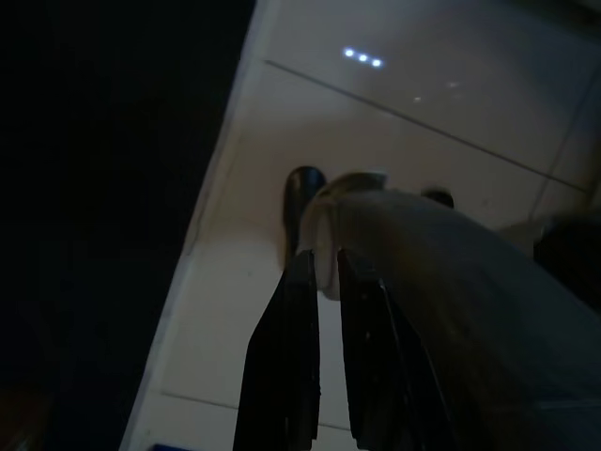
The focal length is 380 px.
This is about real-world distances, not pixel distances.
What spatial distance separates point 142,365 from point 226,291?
183 mm

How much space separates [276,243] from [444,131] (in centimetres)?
33.1

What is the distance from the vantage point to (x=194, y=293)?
61.7 centimetres

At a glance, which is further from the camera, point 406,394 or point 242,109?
point 242,109

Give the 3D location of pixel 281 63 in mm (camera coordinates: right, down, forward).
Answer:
(-33, -238, 569)

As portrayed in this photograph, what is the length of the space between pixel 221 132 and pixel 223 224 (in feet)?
0.460

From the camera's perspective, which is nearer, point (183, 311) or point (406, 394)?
point (406, 394)

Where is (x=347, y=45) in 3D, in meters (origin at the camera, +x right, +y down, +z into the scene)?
(0.066, -0.270, 0.578)

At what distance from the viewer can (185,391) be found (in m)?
0.646

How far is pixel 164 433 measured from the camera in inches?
25.77

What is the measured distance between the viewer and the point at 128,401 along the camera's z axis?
63.1 centimetres

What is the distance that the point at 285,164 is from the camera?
59.9cm

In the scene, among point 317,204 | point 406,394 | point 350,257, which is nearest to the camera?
point 406,394

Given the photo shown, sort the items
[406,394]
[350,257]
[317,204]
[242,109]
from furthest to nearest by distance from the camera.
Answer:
[242,109] → [317,204] → [350,257] → [406,394]

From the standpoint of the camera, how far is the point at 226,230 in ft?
1.984

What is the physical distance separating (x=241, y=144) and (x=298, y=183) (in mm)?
105

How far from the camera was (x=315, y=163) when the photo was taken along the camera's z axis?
23.85 inches

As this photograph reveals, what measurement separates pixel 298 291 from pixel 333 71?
556 millimetres

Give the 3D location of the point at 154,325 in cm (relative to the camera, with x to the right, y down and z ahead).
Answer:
(-24.0, 16.2, 61.5)

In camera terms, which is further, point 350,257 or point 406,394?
point 350,257

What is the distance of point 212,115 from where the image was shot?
567mm

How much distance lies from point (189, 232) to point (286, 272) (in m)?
0.532

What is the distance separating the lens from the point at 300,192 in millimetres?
604
